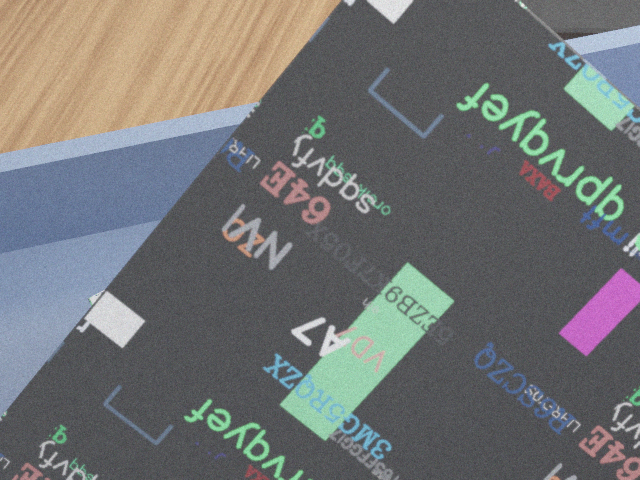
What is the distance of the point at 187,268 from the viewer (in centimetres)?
30.6

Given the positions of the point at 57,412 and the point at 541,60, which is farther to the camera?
the point at 57,412

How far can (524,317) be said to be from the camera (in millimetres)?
306

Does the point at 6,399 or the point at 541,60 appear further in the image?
the point at 6,399

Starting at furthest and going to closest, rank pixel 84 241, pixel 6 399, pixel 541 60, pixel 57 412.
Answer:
pixel 84 241 > pixel 6 399 > pixel 57 412 > pixel 541 60

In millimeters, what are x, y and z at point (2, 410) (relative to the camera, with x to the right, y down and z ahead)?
(-163, 87, 507)

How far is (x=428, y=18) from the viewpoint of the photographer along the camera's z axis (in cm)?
28.5

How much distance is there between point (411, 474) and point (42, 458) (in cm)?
12.1

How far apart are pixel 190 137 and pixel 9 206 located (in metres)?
0.104

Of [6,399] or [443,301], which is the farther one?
[6,399]

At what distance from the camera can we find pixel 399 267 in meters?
0.304

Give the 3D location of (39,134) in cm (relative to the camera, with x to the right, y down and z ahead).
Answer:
(-17.1, -6.4, 60.1)

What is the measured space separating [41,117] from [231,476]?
35.3 centimetres

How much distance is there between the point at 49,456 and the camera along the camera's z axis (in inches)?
12.76

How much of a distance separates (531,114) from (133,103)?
370 mm

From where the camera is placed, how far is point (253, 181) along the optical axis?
29.9 centimetres

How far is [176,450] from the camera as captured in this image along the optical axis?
1.055 ft

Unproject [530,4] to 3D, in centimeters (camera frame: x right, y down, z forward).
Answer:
(13.3, -14.9, 62.6)

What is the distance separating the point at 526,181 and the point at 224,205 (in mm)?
91

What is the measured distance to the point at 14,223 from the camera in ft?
1.754

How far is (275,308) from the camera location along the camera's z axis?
1.012 feet

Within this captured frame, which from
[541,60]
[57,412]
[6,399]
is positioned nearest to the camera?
[541,60]

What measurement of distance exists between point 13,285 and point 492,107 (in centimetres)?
34.2
